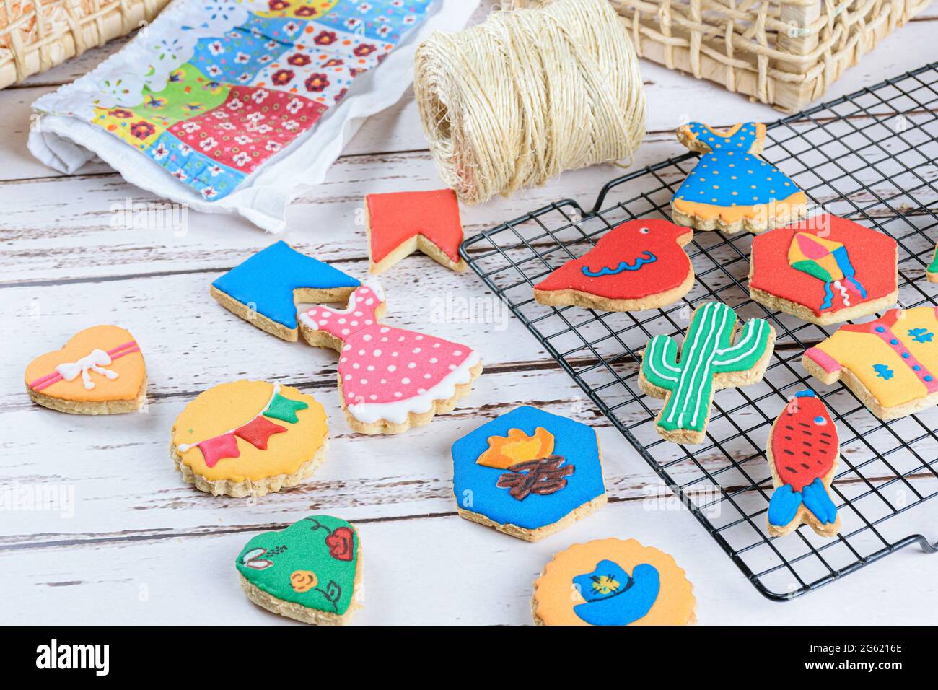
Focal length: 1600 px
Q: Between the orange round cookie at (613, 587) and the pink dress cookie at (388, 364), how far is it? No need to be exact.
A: Approximately 6 inches.
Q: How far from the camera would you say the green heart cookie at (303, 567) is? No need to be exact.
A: Approximately 26 inches.
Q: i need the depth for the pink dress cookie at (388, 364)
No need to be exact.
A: Approximately 29 inches.
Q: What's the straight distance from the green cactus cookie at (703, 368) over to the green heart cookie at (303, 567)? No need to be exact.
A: Approximately 8 inches.
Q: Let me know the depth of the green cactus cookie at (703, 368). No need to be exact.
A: Approximately 27 inches.
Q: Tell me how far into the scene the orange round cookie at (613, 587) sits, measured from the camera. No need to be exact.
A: Approximately 26 inches.
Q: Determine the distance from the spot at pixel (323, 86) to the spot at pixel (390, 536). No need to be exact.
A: Approximately 12 inches.
